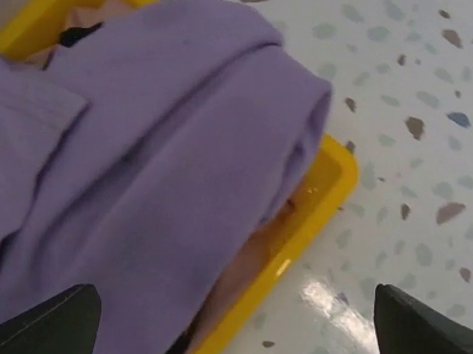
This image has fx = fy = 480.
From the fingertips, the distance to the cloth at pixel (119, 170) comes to 10.0 cm.
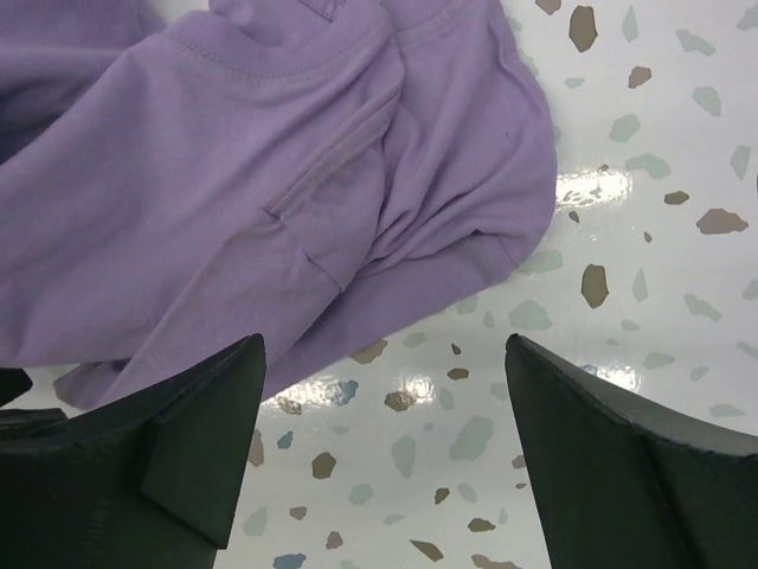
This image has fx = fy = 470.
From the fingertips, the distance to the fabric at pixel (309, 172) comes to 8.4 cm.
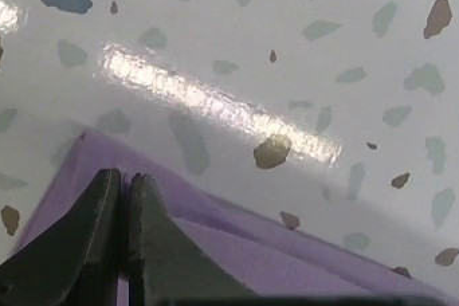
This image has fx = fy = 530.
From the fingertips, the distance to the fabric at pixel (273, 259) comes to 12.0 cm.
